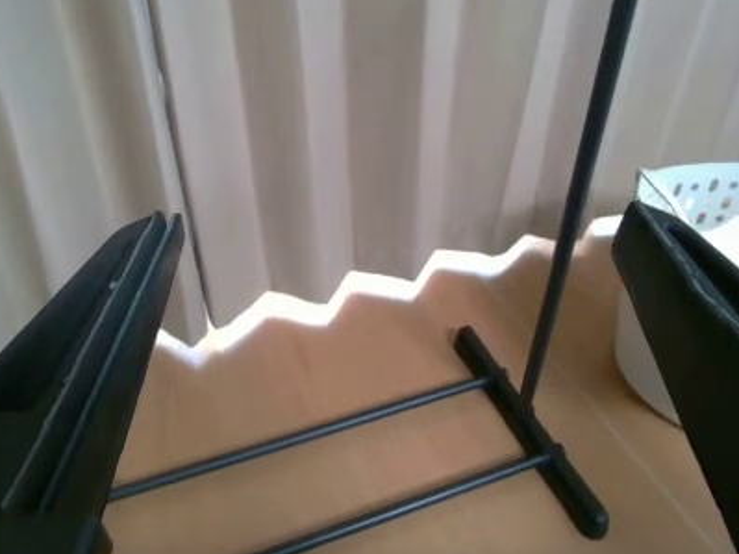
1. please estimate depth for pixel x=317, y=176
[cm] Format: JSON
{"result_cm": 101.0}
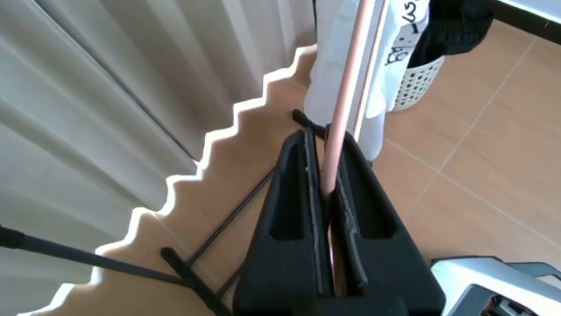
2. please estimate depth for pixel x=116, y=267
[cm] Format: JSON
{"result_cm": 76.9}
